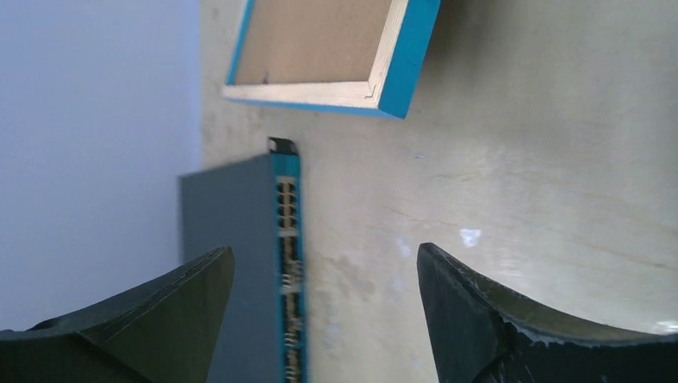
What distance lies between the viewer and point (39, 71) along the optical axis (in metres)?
0.549

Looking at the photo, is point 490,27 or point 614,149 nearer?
point 614,149

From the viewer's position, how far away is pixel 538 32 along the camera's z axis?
0.262 m

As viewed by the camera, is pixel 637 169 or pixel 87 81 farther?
pixel 87 81

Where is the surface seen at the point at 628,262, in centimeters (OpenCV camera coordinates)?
(18.0, 4.4, 22.4)

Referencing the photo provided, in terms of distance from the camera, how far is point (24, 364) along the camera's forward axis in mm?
51

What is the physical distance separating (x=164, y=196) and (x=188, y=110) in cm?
16.7

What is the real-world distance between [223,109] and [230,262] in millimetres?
511

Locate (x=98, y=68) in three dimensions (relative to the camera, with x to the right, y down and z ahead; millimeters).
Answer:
(-388, -199, 600)

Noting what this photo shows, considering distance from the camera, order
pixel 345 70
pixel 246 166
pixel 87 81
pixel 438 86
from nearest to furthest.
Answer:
1. pixel 345 70
2. pixel 438 86
3. pixel 246 166
4. pixel 87 81

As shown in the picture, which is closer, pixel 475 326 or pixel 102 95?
pixel 475 326

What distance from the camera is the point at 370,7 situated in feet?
0.755

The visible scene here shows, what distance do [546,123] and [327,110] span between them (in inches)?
6.10

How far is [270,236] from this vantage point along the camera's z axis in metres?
0.431

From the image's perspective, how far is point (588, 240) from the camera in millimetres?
239

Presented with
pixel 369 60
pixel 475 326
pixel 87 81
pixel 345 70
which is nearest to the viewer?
pixel 475 326

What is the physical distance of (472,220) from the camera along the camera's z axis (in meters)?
0.298

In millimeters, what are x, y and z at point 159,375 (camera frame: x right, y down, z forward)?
(-43, 44, 88)

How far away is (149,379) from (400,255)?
286 mm

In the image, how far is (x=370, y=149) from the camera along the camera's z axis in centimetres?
37.7

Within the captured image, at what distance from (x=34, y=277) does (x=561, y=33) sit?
2.260 feet

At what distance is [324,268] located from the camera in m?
0.428

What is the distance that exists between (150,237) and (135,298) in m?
0.604
